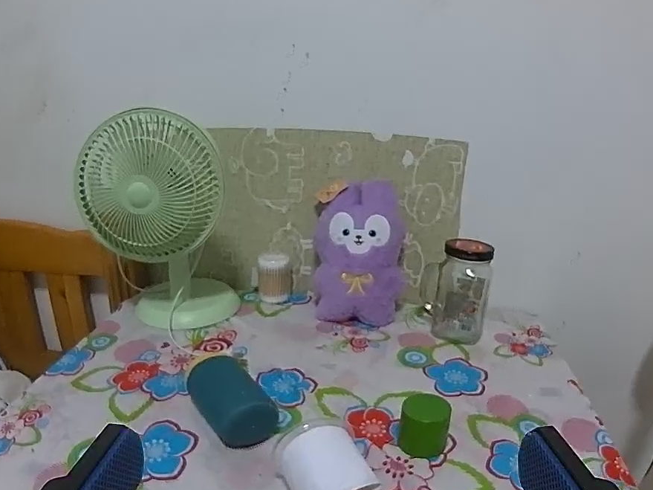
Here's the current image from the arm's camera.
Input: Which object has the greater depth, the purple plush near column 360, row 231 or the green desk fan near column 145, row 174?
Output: The purple plush.
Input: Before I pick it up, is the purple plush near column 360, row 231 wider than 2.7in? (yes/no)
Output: Yes.
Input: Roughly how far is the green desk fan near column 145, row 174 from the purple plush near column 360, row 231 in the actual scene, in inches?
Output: 12.7in.
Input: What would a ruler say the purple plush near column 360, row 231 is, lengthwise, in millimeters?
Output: 214mm.
